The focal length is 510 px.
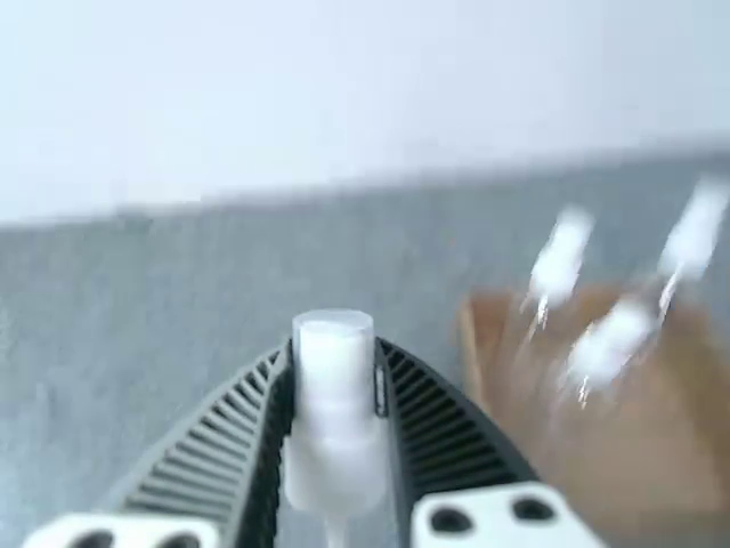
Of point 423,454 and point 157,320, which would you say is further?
point 157,320

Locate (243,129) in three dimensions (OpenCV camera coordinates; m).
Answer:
(-0.116, -0.142, 0.499)

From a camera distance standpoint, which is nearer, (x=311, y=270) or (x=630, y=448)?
(x=630, y=448)

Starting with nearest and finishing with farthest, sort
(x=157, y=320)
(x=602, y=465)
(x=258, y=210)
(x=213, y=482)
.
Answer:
(x=213, y=482) → (x=602, y=465) → (x=157, y=320) → (x=258, y=210)

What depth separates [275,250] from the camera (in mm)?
499

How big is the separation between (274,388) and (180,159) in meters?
0.460

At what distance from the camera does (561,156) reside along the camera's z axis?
0.557 meters

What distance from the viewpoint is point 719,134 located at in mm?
554

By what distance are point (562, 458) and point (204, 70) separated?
16.64 inches

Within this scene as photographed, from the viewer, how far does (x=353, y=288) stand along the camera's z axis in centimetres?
46.1

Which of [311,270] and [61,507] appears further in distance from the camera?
[311,270]

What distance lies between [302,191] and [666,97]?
38.1cm

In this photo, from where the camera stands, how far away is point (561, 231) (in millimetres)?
276

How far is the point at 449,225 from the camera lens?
50.8 cm

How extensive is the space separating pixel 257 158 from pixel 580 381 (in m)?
0.379

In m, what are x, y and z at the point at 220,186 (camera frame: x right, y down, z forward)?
(-0.151, -0.095, 0.543)

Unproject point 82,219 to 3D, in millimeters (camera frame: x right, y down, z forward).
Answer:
(-298, -60, 548)

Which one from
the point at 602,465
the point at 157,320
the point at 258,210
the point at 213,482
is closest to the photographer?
the point at 213,482

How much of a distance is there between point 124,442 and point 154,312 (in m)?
0.121

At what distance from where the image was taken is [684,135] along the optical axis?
1.808ft

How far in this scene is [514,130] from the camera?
528 millimetres

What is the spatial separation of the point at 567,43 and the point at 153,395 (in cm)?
46.5

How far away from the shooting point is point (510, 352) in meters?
0.404
